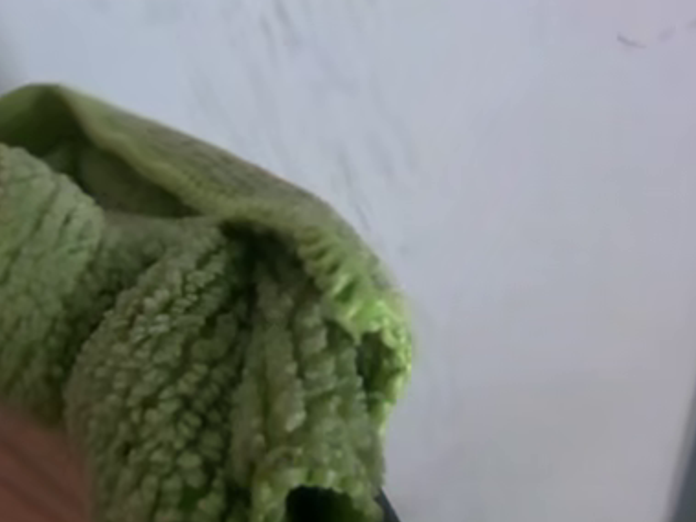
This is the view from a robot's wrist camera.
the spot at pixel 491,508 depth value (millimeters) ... 829
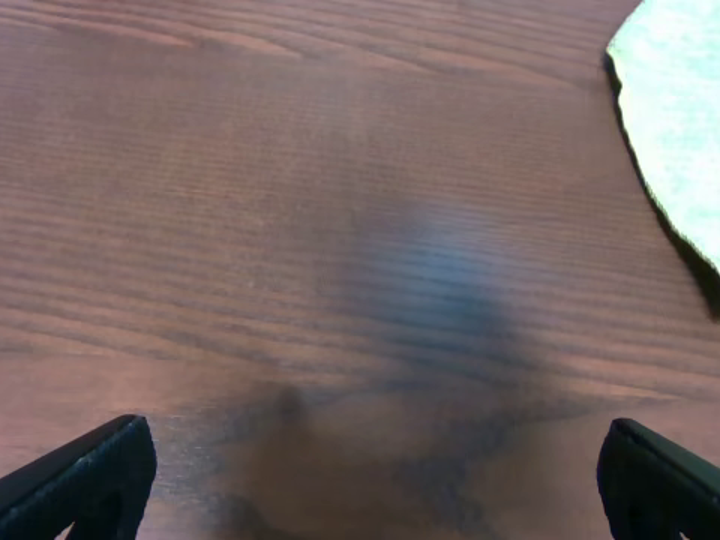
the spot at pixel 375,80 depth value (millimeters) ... 270
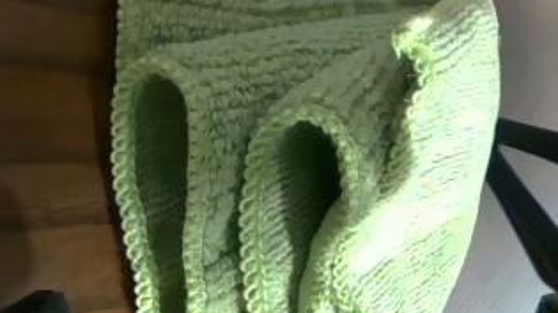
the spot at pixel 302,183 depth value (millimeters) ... 120
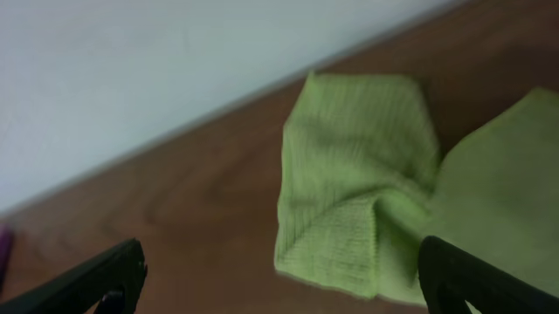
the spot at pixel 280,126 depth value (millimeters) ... 297
